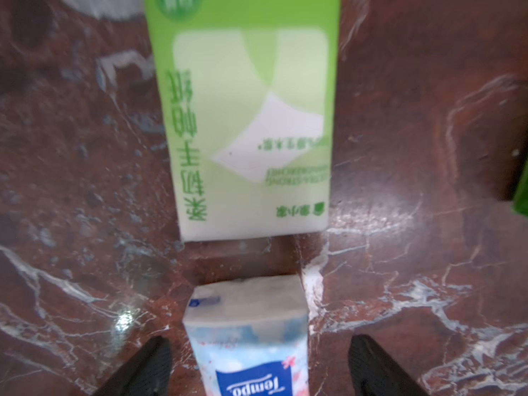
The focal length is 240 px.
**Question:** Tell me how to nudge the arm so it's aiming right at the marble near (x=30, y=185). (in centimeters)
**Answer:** 10 centimetres to the left / 5 centimetres up

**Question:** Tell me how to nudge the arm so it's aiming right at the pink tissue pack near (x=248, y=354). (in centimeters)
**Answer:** 0 centimetres to the left / 1 centimetre down

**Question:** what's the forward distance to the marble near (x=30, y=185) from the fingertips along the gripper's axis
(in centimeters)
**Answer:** 3 centimetres

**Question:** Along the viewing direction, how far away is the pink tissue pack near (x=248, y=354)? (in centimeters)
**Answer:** 10 centimetres

